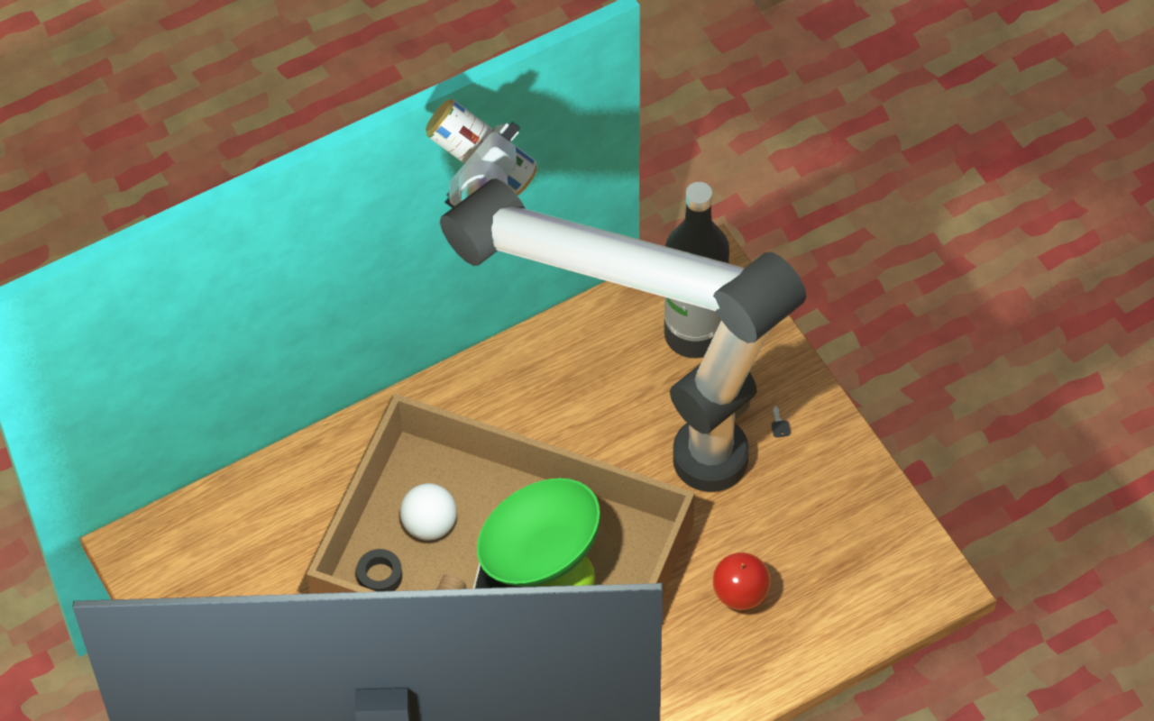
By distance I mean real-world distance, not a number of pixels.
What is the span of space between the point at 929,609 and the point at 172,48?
1.871m

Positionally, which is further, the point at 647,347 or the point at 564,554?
the point at 647,347

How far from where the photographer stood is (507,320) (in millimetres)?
4358

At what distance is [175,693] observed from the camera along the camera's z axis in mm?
3340

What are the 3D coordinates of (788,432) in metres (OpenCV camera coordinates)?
(0.255, 0.086, 3.819)

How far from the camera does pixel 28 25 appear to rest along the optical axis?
505.3cm

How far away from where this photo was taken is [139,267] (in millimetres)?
3807

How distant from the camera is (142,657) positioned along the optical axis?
3.266 metres

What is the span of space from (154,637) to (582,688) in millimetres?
459

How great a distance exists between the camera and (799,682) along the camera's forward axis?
364.6cm

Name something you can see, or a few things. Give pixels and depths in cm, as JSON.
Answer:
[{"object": "bowl", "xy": [539, 533], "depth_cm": 368.7}, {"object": "key", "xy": [780, 425], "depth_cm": 382.4}]

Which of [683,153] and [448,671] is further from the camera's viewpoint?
[683,153]

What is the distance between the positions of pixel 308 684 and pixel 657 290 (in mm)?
569

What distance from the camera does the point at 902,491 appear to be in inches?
148.70

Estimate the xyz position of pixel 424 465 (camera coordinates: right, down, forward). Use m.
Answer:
(-0.183, 0.126, 3.803)

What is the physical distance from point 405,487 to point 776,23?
4.969 feet

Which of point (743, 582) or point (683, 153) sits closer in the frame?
point (743, 582)

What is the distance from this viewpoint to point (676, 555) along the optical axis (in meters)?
3.712
